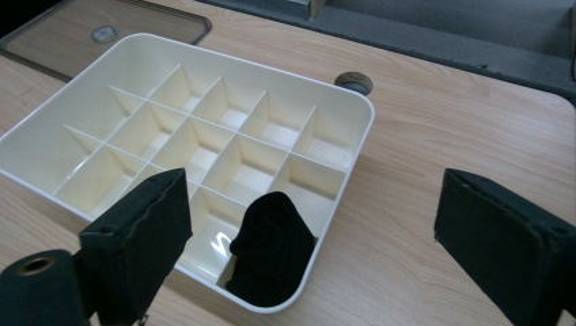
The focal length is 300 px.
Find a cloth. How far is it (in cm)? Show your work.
Pixel: (271, 249)
Endpoints: (238, 234), (306, 267)
Apparent size = sqrt((306 - 238)^2 + (267 - 234)^2) = 76 px
Physical size: about 5.3 cm
Distance from the camera = focal length * physical size / apparent size = 300 * 5.3 / 76 = 20.9 cm
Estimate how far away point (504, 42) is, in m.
1.277
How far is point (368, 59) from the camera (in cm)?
40.9
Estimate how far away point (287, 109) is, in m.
0.318
